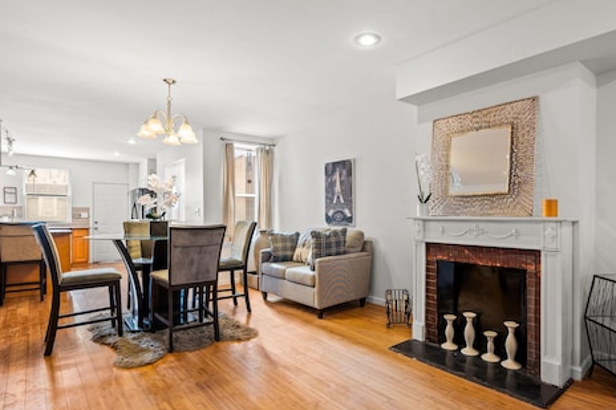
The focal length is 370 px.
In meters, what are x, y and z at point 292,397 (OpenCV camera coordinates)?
(-0.09, 1.22, 2.29)

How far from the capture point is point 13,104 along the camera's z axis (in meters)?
5.00

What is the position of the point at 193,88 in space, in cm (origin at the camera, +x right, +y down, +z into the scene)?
(-121, -125, 421)

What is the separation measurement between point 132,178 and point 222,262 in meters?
6.53

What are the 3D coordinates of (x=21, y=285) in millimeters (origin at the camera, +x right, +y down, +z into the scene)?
(-3902, 1135, 5457)

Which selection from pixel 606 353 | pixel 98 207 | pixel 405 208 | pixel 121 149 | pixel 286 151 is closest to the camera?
pixel 606 353

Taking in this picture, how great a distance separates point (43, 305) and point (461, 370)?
16.3 feet

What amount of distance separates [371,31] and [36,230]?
3.13 metres

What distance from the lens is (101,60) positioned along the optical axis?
3.53 metres

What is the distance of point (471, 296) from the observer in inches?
118

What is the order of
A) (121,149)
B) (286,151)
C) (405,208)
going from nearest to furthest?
(405,208) → (286,151) → (121,149)

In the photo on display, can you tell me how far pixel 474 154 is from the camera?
294 cm

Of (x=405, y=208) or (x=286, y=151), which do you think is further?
(x=286, y=151)

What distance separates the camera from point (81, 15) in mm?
2769

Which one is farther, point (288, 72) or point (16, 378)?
point (288, 72)

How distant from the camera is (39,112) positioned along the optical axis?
5.32 meters

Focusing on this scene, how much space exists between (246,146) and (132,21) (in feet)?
12.3

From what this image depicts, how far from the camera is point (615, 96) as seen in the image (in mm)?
2532

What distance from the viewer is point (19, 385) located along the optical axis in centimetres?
260

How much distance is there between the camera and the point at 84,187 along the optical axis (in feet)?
30.5

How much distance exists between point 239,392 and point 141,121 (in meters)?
4.52

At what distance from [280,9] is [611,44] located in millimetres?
2150
